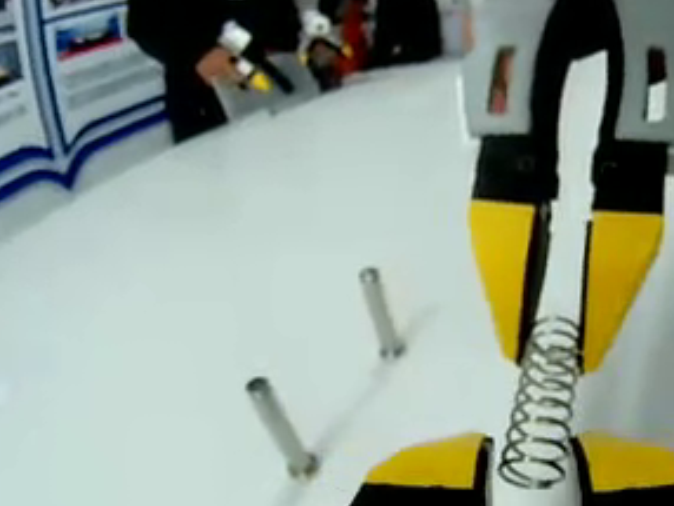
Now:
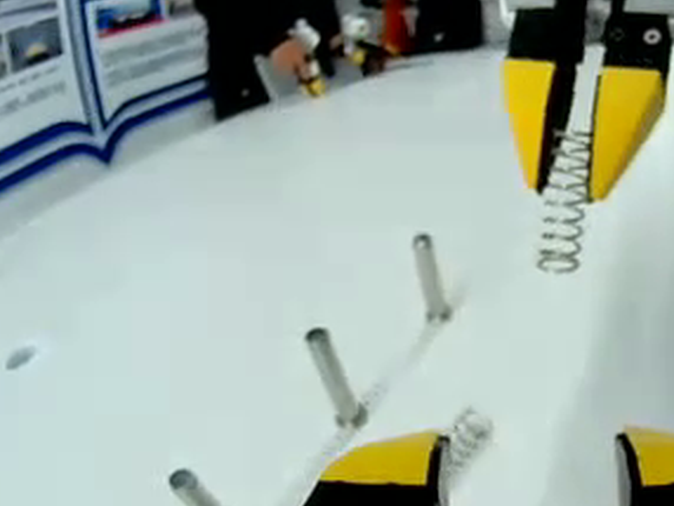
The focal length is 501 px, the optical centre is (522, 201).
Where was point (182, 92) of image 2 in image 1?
[141, 114]
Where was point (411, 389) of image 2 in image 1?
[366, 430]
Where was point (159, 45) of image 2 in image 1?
[117, 66]
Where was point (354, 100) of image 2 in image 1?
[311, 120]
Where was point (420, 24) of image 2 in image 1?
[378, 37]
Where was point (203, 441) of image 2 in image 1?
[157, 492]
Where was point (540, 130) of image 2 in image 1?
moved
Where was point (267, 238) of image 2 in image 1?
[218, 270]
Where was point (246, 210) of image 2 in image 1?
[198, 239]
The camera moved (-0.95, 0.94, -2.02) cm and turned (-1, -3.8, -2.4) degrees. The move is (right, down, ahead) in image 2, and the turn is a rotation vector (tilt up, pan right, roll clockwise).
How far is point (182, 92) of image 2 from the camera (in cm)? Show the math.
In image 1: (141, 114)
Lens distortion: too large to triangulate
Depth ≈ 196.5 cm
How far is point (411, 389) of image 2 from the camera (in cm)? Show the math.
In image 1: (366, 430)
Lens distortion: too large to triangulate
Depth ≈ 25.3 cm
